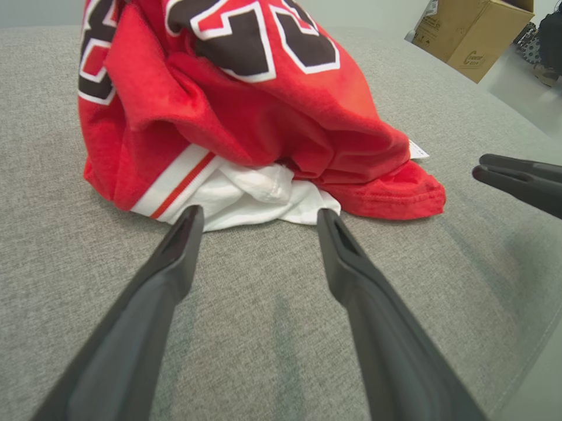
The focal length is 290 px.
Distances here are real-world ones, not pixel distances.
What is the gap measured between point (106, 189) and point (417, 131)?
27.3 centimetres

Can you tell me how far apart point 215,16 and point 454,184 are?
0.232 metres

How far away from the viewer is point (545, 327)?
0.702 feet

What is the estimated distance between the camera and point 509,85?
5.574 ft

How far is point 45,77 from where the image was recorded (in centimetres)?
18.3

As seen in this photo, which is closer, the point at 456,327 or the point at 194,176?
the point at 194,176

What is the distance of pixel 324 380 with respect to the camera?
0.136 metres

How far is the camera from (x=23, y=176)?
0.443ft

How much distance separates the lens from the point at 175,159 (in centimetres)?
12.2

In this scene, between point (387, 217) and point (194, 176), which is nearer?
point (194, 176)

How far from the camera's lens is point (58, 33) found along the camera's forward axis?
226 millimetres

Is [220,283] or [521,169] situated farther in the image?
[521,169]

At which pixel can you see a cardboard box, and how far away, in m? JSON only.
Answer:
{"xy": [468, 35], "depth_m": 0.921}

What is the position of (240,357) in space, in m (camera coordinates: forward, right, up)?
(0.126, -0.018, -0.065)

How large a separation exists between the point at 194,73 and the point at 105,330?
0.089 m

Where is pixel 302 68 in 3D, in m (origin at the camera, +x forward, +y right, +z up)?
(0.110, 0.008, 0.055)

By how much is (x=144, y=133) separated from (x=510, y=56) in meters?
2.519

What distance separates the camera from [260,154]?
5.17 inches
